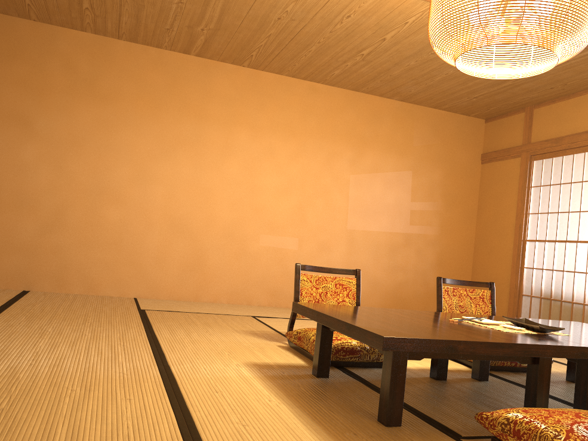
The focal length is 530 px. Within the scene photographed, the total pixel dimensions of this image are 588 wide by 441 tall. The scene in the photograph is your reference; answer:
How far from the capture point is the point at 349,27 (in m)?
4.37

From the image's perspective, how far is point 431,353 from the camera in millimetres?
2090

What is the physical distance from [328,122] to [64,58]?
2.74m

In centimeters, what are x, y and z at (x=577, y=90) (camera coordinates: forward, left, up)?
(526, -281, 129)

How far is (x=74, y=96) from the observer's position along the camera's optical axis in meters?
5.07

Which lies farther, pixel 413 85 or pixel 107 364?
pixel 413 85

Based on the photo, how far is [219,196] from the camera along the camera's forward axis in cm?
551

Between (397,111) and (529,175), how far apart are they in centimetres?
162

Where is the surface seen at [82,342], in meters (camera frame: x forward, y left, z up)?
(2.91, 1.16, -0.67)

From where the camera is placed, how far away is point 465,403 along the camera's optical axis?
8.11 ft

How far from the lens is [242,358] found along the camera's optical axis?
2.94 meters

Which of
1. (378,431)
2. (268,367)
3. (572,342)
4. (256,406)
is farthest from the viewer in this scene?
(268,367)

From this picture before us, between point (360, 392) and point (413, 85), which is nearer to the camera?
point (360, 392)

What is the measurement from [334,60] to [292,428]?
13.2 feet

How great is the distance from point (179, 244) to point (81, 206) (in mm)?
993

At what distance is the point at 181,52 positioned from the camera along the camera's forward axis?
5.38 meters

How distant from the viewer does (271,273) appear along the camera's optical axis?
567 centimetres

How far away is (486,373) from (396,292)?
317cm

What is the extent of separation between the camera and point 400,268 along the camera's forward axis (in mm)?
6187

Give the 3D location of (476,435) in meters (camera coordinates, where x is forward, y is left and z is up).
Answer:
(2.00, -0.70, -0.82)

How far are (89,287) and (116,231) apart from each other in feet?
1.95

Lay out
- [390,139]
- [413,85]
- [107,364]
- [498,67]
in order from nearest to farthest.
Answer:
[107,364] < [498,67] < [413,85] < [390,139]

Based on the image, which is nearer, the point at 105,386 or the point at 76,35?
the point at 105,386
